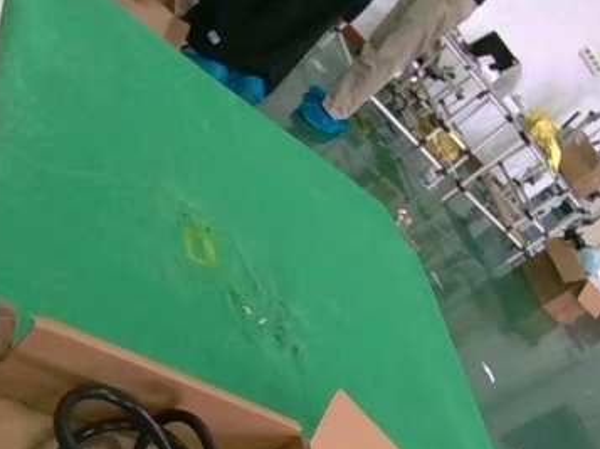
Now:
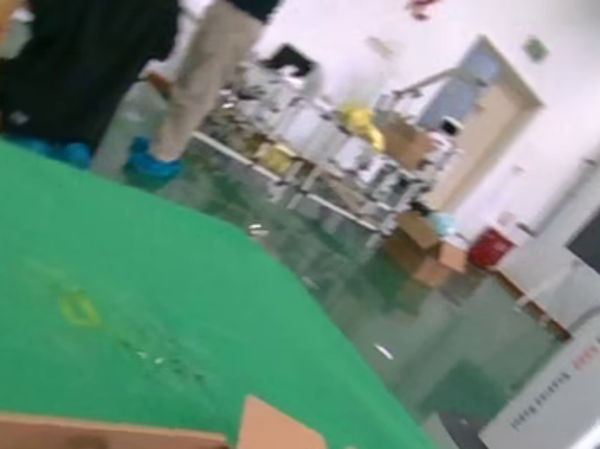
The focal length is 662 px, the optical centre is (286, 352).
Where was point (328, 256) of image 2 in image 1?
[464, 258]
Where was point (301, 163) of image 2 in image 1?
[468, 158]
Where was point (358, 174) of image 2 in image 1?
[523, 186]
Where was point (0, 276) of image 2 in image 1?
[135, 190]
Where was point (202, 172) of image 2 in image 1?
[367, 139]
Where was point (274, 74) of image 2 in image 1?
[471, 60]
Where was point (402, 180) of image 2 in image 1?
[566, 205]
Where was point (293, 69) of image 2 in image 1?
[491, 60]
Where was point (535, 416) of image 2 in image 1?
out of view
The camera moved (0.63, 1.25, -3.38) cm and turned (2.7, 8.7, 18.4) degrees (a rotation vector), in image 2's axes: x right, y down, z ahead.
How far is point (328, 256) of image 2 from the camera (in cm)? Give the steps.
Match in image 1: (464, 258)
Lens distortion: small
With the camera's turn undone = (464, 258) rotated by (-2.7, -8.7, -18.4) degrees = (328, 257)
Disparity in y = 257 − 256 = 1 px, too small to triangulate
Estimated depth ≈ 438.3 cm
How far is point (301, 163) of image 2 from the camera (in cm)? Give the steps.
Match in image 1: (468, 158)
Lens distortion: small
With the camera's turn undone = (468, 158) rotated by (-2.7, -8.7, -18.4) degrees = (301, 165)
Disparity in y = 165 − 163 = 2 px, too small to triangulate
Estimated depth ≈ 467.9 cm
